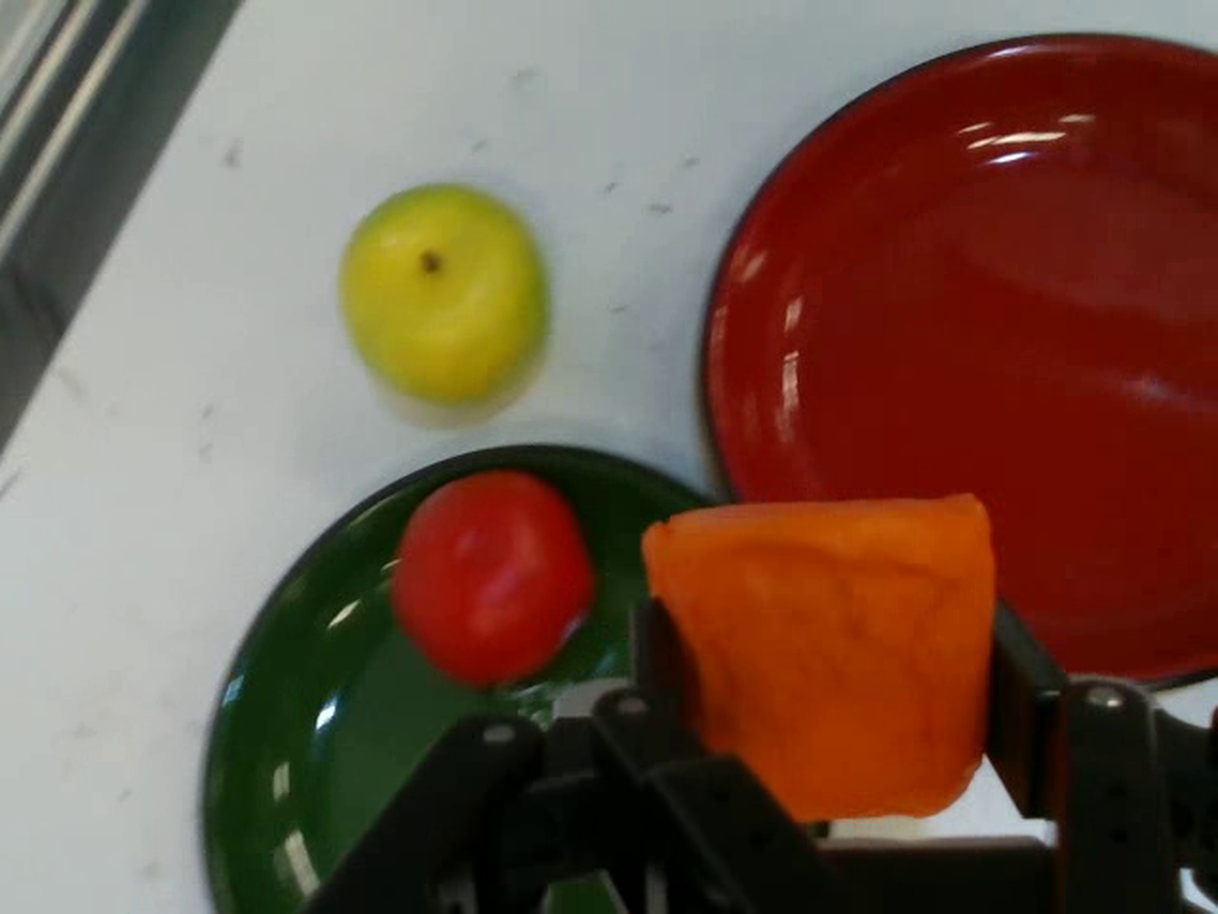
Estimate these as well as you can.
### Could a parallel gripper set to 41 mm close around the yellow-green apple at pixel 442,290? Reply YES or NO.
NO

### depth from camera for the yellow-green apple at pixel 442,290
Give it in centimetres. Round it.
42 cm

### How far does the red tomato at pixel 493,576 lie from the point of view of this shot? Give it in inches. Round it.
15 in

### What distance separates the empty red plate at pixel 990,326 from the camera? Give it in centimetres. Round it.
43 cm

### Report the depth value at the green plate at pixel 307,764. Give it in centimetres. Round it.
43 cm

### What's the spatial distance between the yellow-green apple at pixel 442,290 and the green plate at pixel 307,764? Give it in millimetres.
182 mm

